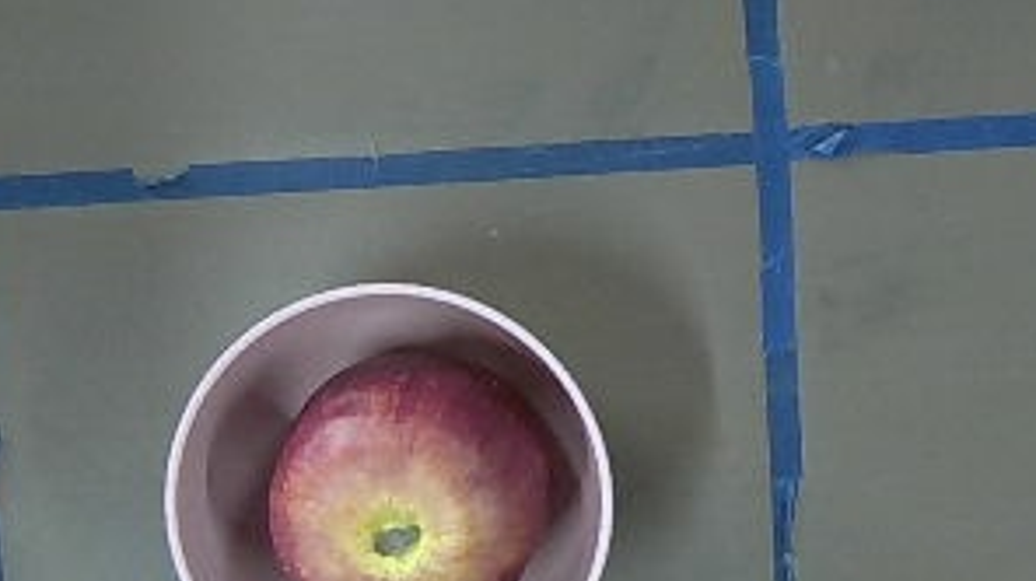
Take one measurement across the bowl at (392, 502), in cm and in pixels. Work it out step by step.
Actual size ≈ 12.0 cm
Edges: (166, 502), (610, 502)
Size in pixels = 610 − 166 = 444 px
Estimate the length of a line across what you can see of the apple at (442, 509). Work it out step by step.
Actual size ≈ 7.2 cm
Edges: (288, 432), (529, 553)
Size in pixels = √((529 − 288)² + (553 − 432)²) = 270 px
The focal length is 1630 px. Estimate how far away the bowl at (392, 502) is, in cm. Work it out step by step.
Depth = focal length × actual size ÷ size in pixels = 1630 × 12.0 ÷ 444 = 44.1 cm
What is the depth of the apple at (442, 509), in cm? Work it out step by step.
Depth = focal length × actual size ÷ size in pixels = 1630 × 7.2 ÷ 270 = 43.5 cm
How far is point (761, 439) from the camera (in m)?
0.494
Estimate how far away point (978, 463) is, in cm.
49.5
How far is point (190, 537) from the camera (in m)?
0.444
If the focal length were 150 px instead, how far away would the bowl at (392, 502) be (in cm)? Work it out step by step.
Depth = focal length × actual size ÷ size in pixels = 150 × 12.0 ÷ 444 = 4.1 cm
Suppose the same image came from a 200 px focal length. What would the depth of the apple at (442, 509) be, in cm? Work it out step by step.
Depth = focal length × actual size ÷ size in pixels = 200 × 7.2 ÷ 270 = 5.3 cm
